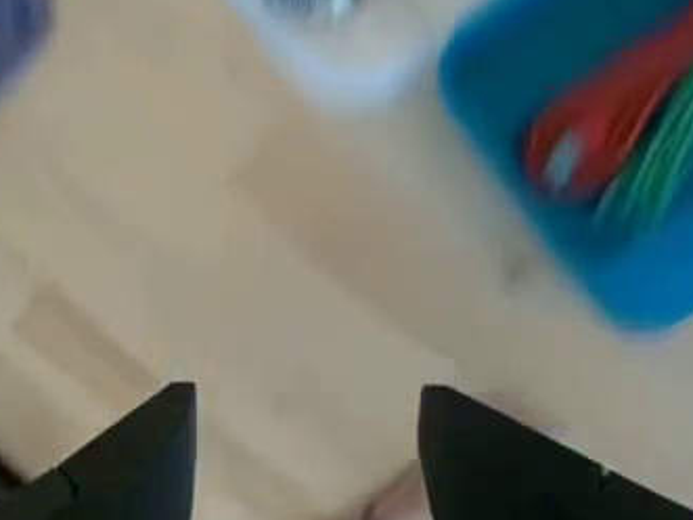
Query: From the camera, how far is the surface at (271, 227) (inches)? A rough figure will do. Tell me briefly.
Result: 13 inches or so.
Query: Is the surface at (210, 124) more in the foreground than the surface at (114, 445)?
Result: nope
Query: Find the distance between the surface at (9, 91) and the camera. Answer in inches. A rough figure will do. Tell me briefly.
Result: Estimated at 12 inches.
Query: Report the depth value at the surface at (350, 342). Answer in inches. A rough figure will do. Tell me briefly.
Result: That's 13 inches.
